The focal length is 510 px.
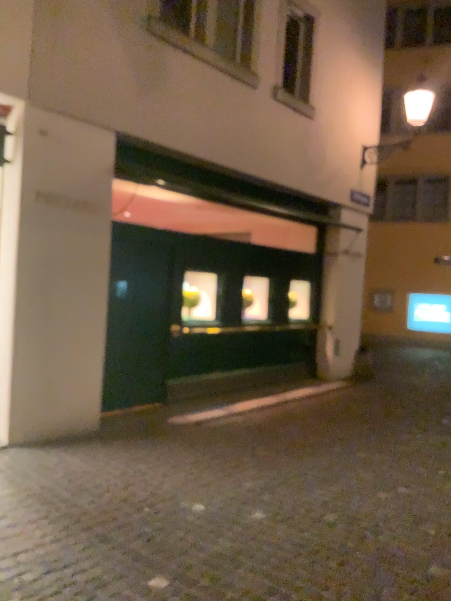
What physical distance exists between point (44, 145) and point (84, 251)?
106cm

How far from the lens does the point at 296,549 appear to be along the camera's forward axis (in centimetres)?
302

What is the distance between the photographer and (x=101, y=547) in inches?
119

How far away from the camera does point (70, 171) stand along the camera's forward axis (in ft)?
16.1

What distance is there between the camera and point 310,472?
4344 mm

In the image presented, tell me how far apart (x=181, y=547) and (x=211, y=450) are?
1.80 meters

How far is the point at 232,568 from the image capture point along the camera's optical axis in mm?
2801

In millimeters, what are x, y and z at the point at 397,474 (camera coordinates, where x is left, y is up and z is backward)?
(-1468, -1537, -4340)

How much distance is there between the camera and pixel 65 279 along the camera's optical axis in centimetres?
488

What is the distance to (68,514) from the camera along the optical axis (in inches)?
135

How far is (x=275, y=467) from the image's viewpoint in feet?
14.6

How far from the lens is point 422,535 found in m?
3.31

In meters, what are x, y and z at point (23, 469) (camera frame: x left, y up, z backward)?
(1.62, -1.41, -4.09)

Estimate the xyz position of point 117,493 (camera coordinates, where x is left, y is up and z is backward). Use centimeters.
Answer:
(80, -148, -378)
